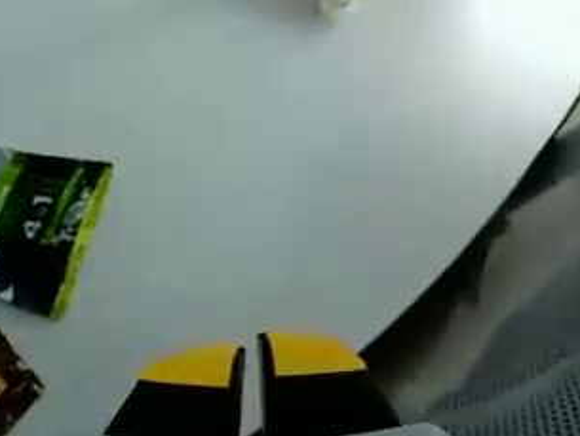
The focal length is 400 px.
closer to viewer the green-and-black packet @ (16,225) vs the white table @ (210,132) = green-and-black packet
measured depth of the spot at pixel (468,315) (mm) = 225
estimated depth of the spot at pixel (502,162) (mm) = 285
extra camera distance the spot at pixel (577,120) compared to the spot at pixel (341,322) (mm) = 90
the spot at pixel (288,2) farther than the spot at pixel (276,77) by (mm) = 64
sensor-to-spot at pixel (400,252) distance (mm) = 244
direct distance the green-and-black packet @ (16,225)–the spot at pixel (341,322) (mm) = 219
